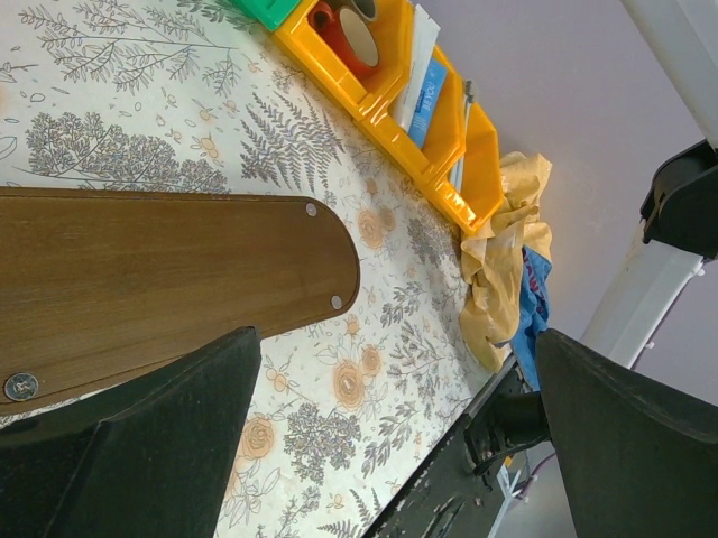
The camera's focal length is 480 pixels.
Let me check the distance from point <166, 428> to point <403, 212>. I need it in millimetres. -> 500 mm.
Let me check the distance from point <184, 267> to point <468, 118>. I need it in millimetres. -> 498 mm.
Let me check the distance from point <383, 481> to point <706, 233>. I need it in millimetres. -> 346 mm.
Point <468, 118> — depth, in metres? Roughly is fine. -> 0.66 m.
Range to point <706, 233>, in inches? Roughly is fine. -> 15 in.
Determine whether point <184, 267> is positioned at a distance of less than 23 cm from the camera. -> No.
